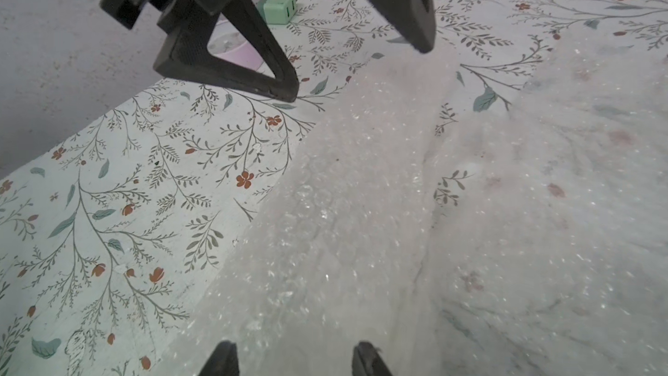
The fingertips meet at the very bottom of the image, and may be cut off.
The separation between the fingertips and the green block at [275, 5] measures 44 cm.
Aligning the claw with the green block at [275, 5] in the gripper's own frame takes 3 cm left and 11 cm up.
